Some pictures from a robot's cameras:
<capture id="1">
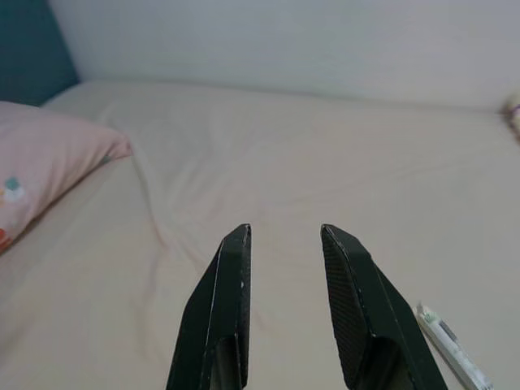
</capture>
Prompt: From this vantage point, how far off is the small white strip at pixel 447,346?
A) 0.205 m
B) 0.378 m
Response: B

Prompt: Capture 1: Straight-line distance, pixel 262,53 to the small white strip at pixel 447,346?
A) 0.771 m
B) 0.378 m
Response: A

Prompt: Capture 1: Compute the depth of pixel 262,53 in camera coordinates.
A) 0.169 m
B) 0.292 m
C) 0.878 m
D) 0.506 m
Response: C

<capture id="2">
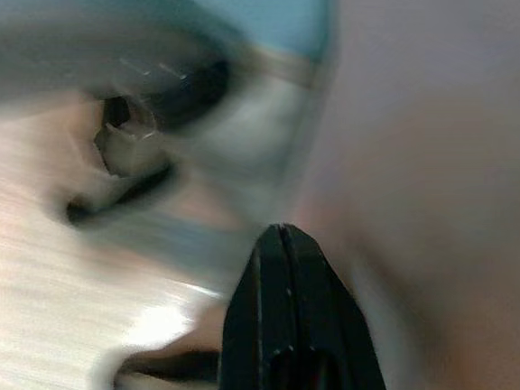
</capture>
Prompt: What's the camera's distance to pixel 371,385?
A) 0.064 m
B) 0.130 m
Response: A

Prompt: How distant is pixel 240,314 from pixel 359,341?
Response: 0.024 m

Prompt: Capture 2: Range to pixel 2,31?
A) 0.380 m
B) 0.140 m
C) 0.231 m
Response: B

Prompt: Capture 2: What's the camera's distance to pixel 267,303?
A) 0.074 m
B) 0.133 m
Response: A

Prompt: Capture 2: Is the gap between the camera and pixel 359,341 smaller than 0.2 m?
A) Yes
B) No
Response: A

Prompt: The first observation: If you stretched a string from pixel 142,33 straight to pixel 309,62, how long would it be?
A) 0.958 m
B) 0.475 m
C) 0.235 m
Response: B

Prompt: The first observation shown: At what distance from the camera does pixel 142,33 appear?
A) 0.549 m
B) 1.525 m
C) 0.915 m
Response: C

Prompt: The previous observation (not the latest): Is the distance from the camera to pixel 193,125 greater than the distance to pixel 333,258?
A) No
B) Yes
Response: B

